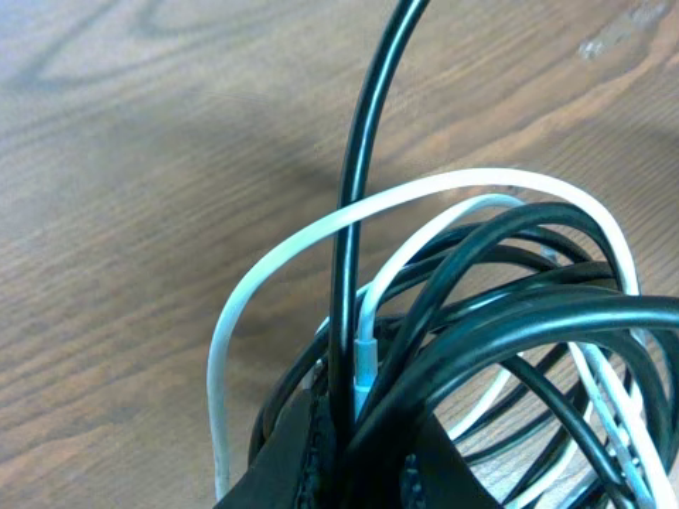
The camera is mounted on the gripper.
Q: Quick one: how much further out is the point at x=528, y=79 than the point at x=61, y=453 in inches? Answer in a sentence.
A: Measured from the camera, the point at x=528, y=79 sits behind the point at x=61, y=453 by 2.6 inches.
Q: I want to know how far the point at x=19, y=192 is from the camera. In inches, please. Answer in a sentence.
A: The estimated depth of the point at x=19, y=192 from the camera is 12.0 inches.
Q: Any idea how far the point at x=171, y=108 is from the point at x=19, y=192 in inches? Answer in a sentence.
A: A straight line from the point at x=171, y=108 to the point at x=19, y=192 would be 4.4 inches long.
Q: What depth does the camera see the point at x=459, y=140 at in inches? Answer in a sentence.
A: The point at x=459, y=140 appears at a camera distance of 11.9 inches.
